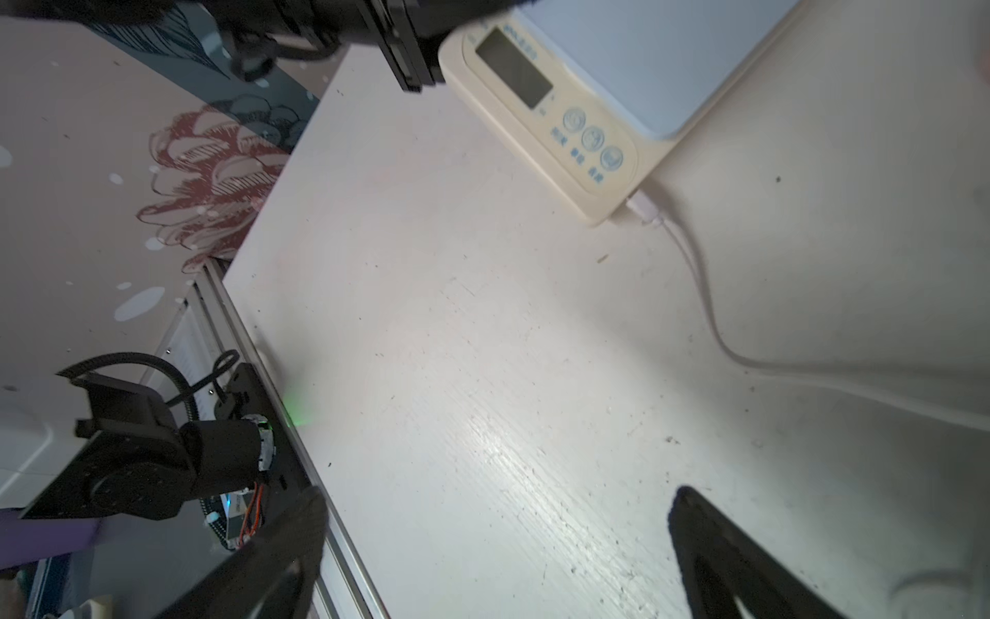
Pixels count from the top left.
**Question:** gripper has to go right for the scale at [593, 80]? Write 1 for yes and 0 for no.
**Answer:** 1

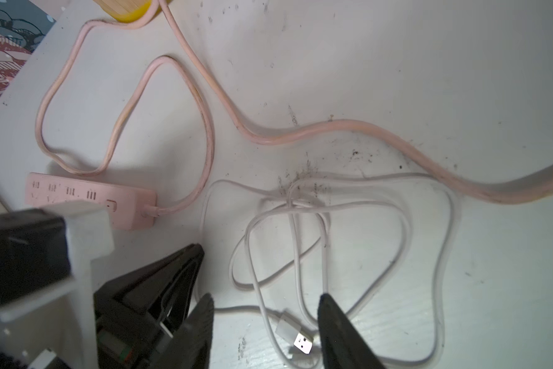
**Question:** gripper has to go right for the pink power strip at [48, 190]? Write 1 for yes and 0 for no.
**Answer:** 0

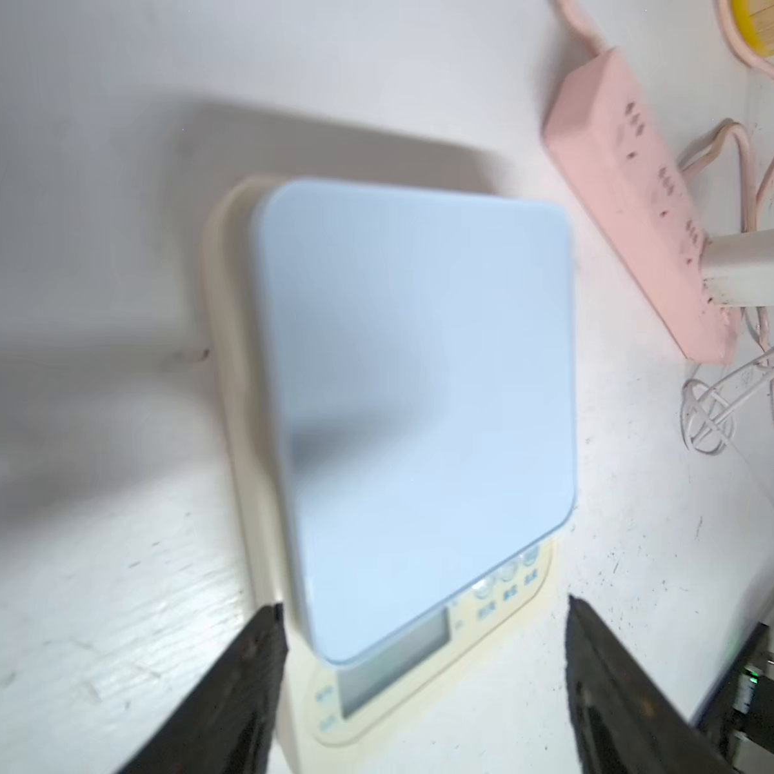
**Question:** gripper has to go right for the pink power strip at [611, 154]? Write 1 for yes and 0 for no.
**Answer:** 1

